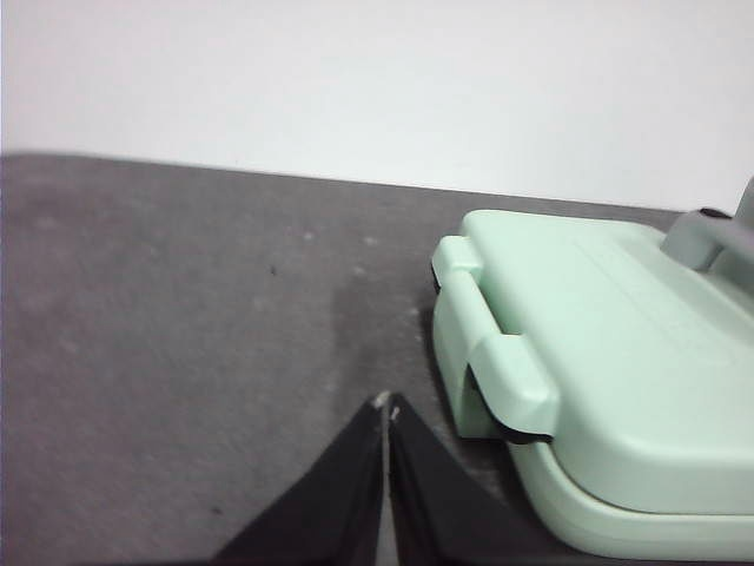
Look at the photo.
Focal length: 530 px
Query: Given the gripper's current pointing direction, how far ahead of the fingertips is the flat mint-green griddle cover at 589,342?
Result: 126 mm.
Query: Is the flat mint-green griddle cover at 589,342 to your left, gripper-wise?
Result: No.
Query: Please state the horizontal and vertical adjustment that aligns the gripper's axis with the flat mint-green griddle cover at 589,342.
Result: Right by 97 mm, down by 45 mm.
